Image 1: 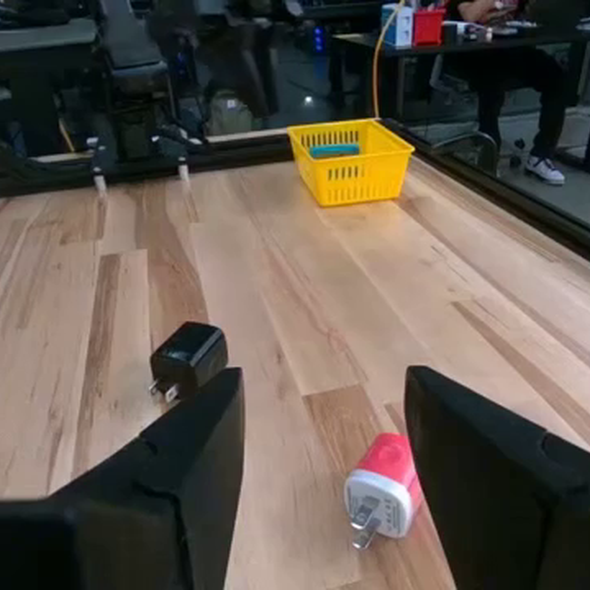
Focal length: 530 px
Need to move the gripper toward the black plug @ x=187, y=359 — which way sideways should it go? left
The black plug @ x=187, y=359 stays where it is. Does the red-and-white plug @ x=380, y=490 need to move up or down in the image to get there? up
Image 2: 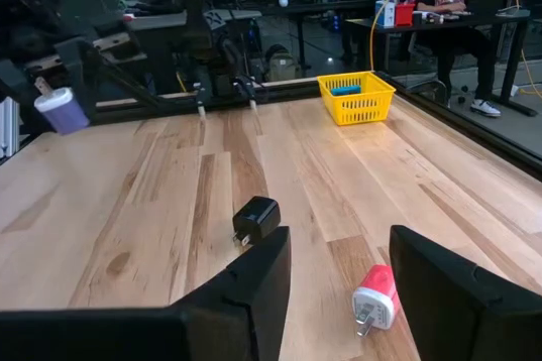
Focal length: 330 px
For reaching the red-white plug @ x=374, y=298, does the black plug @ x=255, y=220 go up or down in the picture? down
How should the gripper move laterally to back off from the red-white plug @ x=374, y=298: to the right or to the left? left
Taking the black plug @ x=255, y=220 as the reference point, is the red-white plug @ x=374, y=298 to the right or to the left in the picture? right
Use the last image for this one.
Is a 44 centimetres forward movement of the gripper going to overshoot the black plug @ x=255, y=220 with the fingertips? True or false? true
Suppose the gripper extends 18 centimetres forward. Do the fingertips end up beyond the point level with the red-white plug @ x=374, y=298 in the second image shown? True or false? true
